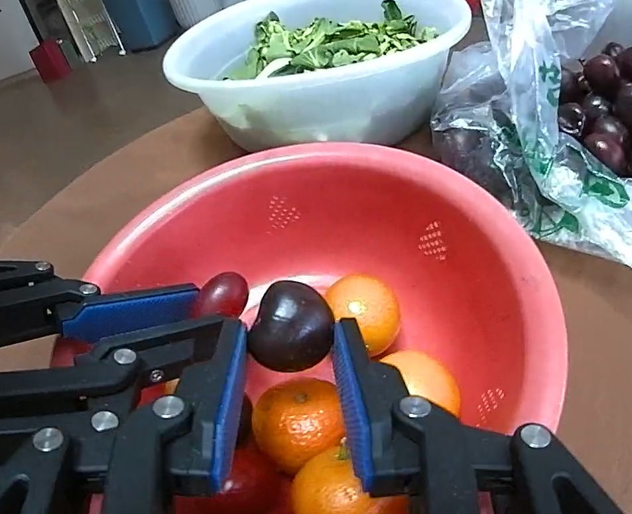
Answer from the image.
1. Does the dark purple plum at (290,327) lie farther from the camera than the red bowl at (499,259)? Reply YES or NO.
NO
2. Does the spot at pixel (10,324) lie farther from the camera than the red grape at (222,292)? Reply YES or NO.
NO
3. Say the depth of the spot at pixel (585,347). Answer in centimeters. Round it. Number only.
16
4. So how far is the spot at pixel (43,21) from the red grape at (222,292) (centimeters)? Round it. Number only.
338
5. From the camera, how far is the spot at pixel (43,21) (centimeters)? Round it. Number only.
220
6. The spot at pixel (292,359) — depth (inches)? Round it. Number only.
5
